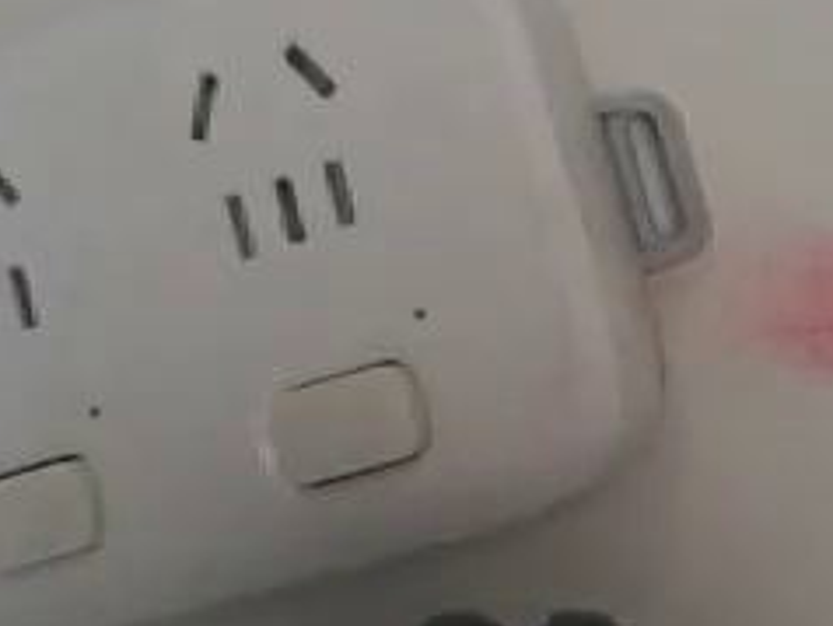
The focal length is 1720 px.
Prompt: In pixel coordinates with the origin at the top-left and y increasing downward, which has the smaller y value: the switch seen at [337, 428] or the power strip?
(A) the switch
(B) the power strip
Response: B

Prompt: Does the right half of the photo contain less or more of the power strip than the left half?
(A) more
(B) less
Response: B

